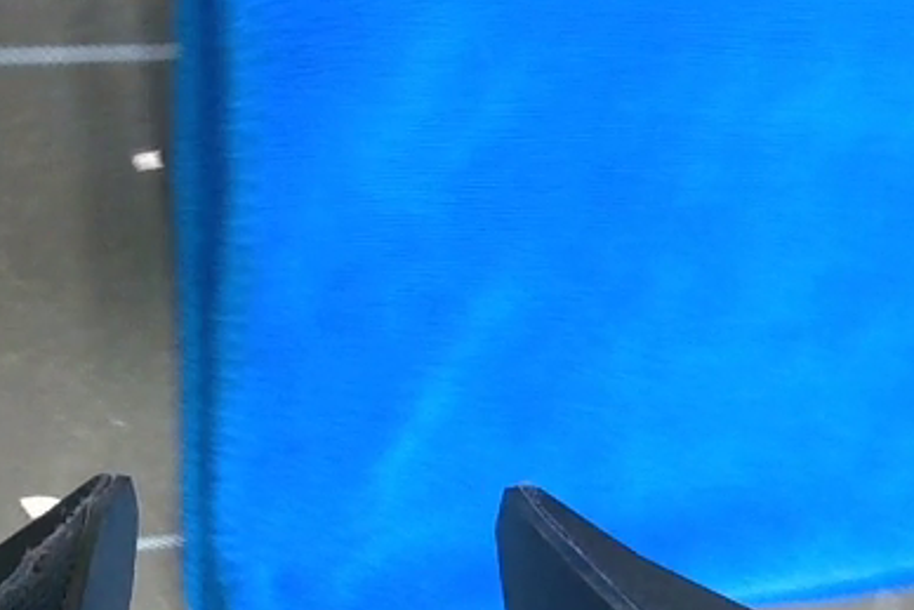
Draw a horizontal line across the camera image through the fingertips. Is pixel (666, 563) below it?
Yes.
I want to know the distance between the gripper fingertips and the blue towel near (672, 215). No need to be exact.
The blue towel is 12 centimeters away.
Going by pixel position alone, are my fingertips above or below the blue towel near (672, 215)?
The fingertips appear below the blue towel near (672, 215) in the photo.
